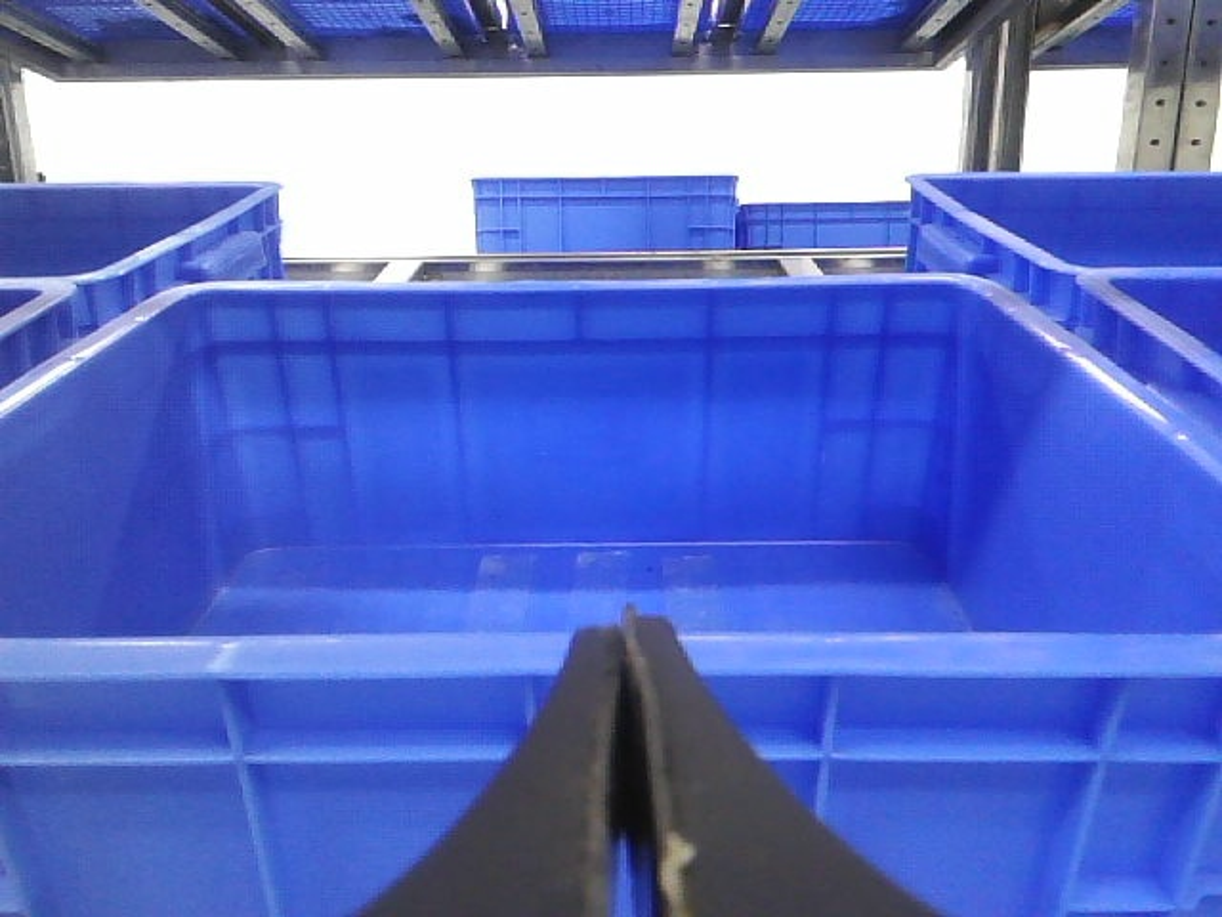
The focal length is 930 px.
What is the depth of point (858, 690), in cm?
21.0
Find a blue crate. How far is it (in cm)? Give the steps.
Location: (663, 211)
Opposite edges: (476, 216), (734, 213)
Size in the image = √((734 - 476)² + (216 - 213)²) = 258 px
True size ≈ 40.1 cm
Distance from the camera = focal length · true size / size in the image = 930 · 40.1 / 258 = 144.5 cm
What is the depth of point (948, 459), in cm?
50.1
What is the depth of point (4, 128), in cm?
203.5
